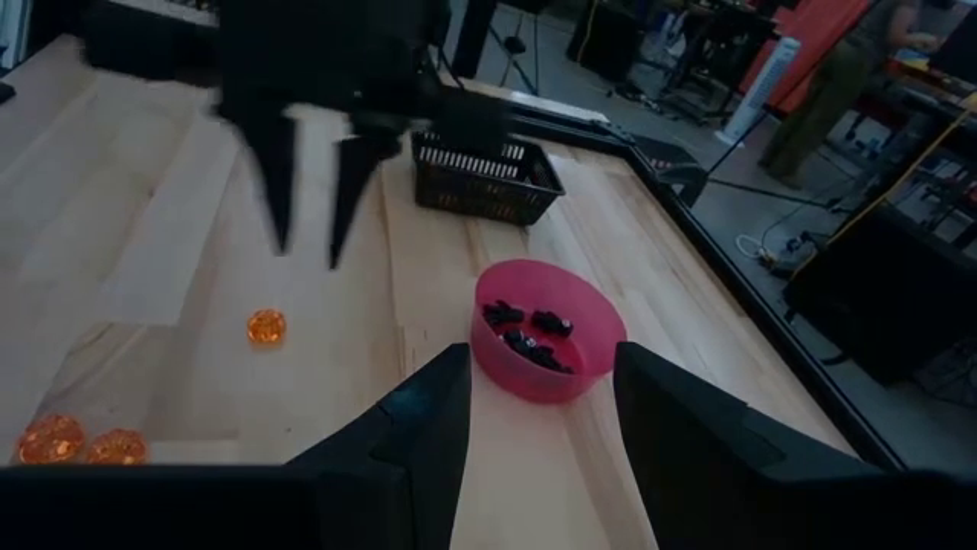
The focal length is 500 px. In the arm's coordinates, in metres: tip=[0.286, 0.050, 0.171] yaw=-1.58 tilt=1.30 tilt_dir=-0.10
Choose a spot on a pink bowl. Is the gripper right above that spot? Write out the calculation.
Pink bowl: at (527, 283)
Where the gripper would land: below the picture
Error right in the picture ~ 0.069 m
Error up in the picture ~ 0.248 m
Picture right, in the arm's axes = (cos(yaw), sin(yaw)) = (cos(-1.58), sin(-1.58)) = (-0.009, -1.000)
Picture up, in the arm's axes = (-sin(yaw), cos(yaw)) = (1.000, -0.009)
Move = error right * picture right + error up * picture up = 0.069 * (-0.009, -1.000) + 0.248 * (1.000, -0.009) = (0.247, -0.071) m
Goal = tip + move = (0.286, 0.050) + (0.247, -0.071) = (0.533, -0.021) m
Distance to move = sqrt(0.247**2 + (-0.071)**2) = 0.257 m
Lined up (within 0.02 m)? 0.257 >= 0.02, so no
